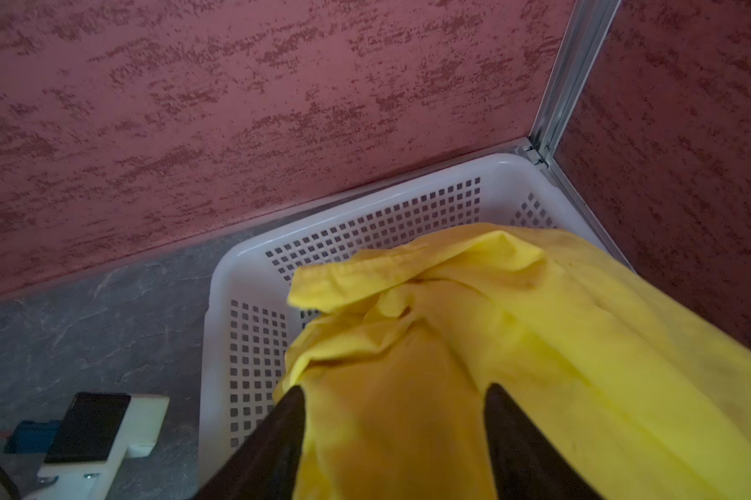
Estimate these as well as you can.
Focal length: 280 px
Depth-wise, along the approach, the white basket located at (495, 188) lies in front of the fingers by 25.5 centimetres.
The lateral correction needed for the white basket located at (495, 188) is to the right.
